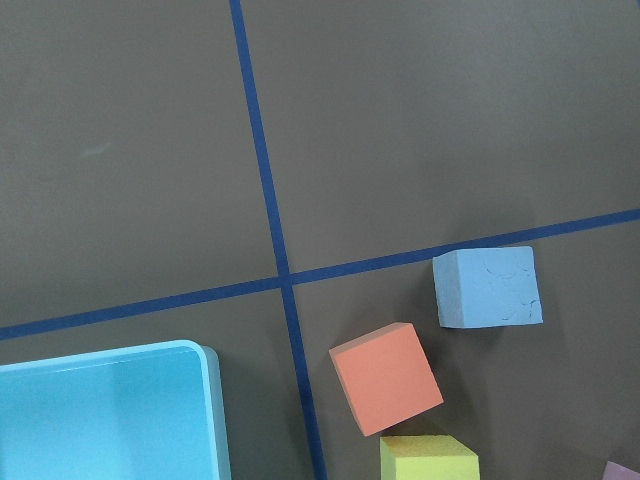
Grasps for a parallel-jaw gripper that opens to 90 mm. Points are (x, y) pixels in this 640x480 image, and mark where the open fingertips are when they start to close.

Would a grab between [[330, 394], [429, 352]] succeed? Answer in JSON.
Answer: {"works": true}

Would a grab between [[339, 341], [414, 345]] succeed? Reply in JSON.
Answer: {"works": false, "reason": "finger_hits_object"}

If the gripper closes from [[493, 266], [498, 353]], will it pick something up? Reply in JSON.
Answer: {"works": false, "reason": "finger_hits_object"}

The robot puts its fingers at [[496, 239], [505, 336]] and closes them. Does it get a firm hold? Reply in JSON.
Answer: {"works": true}

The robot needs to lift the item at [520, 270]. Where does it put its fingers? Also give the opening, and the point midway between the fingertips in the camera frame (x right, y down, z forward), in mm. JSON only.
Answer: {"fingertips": [[449, 244], [516, 333]], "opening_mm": 90, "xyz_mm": [133, 38, 379]}

